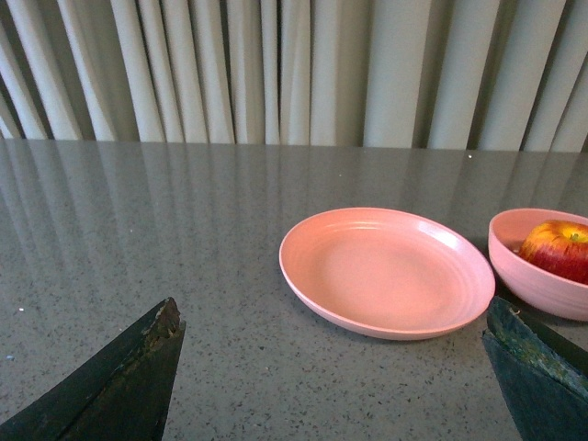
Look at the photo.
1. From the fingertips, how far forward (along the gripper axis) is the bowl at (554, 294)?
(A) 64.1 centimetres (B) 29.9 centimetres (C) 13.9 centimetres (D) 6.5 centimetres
(C)
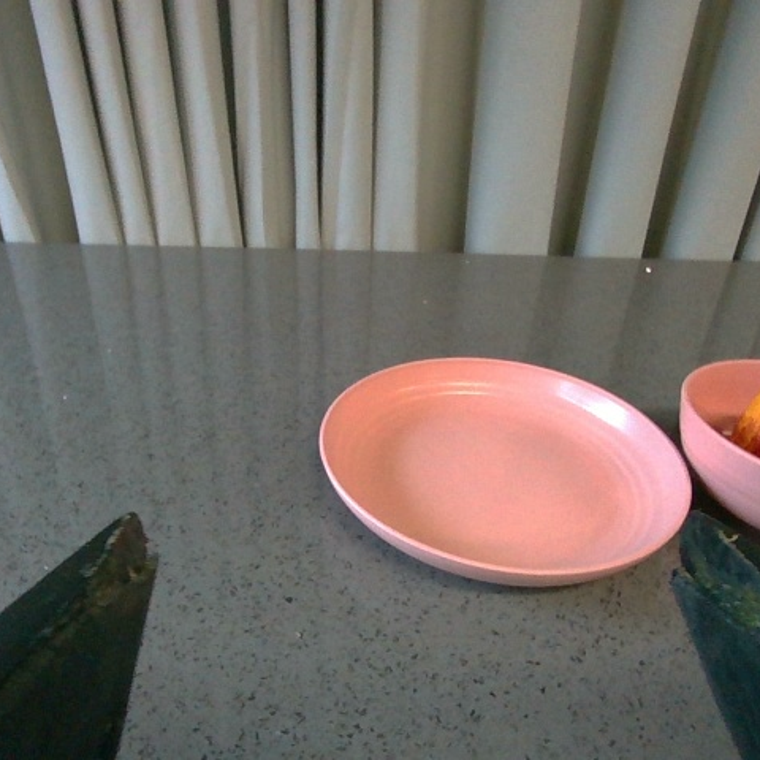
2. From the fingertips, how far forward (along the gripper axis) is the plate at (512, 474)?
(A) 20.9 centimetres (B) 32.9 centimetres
(A)
